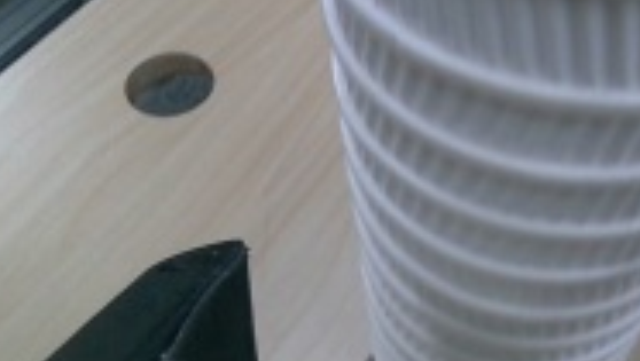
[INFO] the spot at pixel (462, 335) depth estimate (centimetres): 15.3
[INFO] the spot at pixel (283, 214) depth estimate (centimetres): 40.1
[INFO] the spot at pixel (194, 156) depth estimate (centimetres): 42.8
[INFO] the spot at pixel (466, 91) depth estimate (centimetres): 9.8
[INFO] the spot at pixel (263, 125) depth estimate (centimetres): 43.8
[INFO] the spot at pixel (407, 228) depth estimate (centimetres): 13.0
